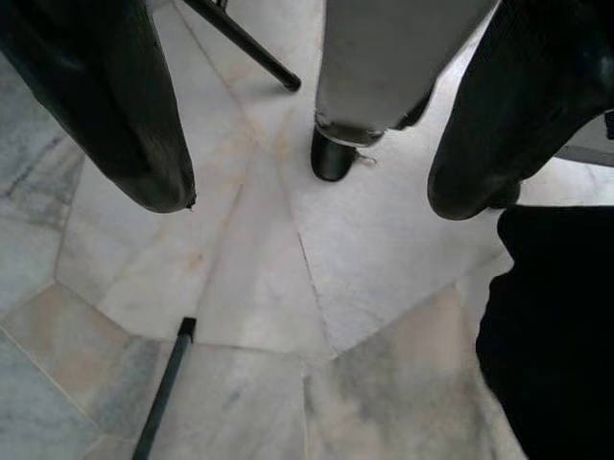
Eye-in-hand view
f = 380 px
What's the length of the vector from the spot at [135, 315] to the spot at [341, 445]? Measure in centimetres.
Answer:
Best guess: 39.4 centimetres.
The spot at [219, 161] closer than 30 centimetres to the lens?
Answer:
No.
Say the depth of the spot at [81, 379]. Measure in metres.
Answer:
About 0.601 metres from the camera.
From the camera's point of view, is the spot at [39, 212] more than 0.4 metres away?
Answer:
Yes.
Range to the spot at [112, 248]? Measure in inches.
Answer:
I'd say 23.8 inches.
